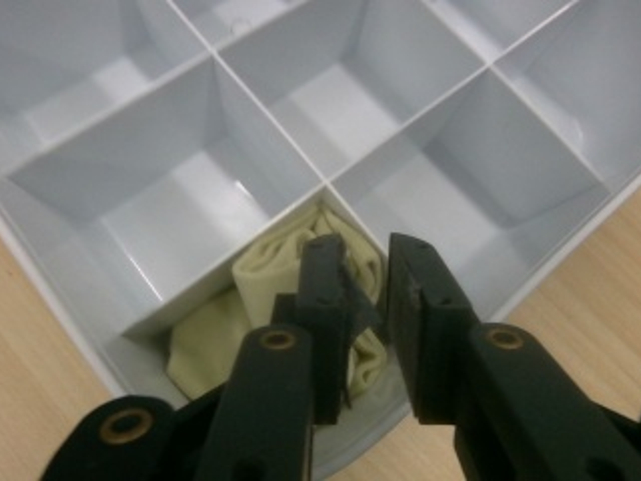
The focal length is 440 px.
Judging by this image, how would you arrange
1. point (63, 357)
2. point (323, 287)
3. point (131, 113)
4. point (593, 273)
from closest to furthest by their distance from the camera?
1. point (323, 287)
2. point (131, 113)
3. point (63, 357)
4. point (593, 273)

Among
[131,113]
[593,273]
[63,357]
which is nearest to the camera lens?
[131,113]

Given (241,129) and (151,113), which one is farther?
(241,129)

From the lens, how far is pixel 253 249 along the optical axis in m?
0.120

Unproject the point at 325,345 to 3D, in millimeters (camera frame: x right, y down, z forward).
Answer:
(1, 18, 76)

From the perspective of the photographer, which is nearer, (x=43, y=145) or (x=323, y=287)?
(x=323, y=287)

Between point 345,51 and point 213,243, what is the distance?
0.113 m

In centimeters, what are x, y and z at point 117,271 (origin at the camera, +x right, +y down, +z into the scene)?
(-8.3, 1.3, 17.8)

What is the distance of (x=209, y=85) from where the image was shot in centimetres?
16.0

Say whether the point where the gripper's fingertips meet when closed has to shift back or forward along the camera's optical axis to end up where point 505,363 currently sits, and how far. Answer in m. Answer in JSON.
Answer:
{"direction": "back", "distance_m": 0.049}

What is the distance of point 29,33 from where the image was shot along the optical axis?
163 mm

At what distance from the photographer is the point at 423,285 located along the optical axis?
80 millimetres

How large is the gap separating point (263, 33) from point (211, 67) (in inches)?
0.97

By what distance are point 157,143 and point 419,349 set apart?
13.4 centimetres

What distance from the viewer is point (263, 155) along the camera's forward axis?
0.573ft

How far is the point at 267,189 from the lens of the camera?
193 mm

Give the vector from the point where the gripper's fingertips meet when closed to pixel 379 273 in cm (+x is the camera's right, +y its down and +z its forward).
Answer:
(0.7, 0.3, 0.7)

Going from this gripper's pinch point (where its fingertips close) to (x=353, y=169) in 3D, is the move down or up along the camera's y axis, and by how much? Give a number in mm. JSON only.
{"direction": "up", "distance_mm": 31}

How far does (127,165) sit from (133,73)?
62 mm

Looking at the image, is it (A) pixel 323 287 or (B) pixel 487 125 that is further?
(B) pixel 487 125

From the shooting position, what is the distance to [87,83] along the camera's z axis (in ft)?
0.647

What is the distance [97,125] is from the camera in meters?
0.139

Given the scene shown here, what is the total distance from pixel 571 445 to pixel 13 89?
21.7 centimetres

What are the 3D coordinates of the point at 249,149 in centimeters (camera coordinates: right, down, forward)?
(-3.0, -3.8, 18.4)

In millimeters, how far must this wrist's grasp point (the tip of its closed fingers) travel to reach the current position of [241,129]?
92

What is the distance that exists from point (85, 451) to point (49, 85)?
185 mm

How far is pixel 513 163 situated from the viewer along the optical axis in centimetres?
18.1
